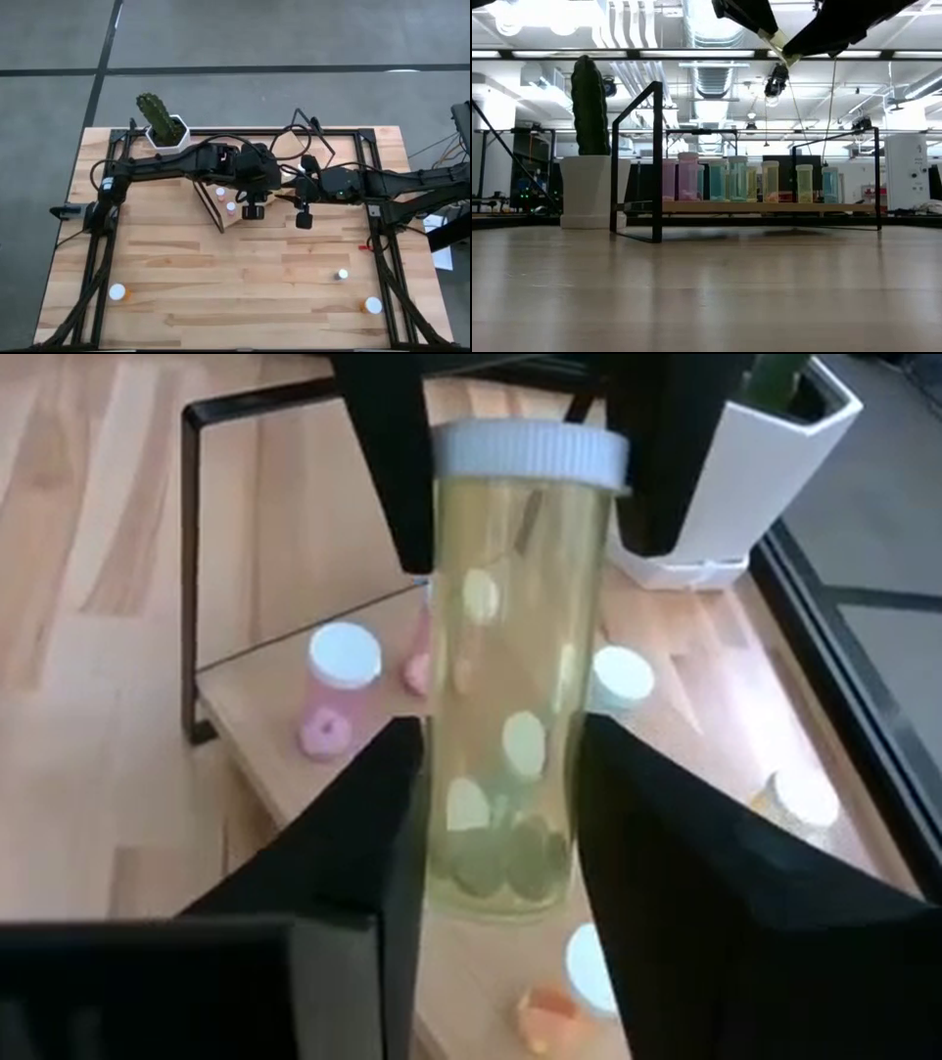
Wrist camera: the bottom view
the pale yellow medicine bottle at column 505, row 657 end-to-end length: 0.061 m
the pale yellow medicine bottle at column 505, row 657 width across: 0.019 m
the pale yellow medicine bottle at column 505, row 657 depth value: 0.092 m
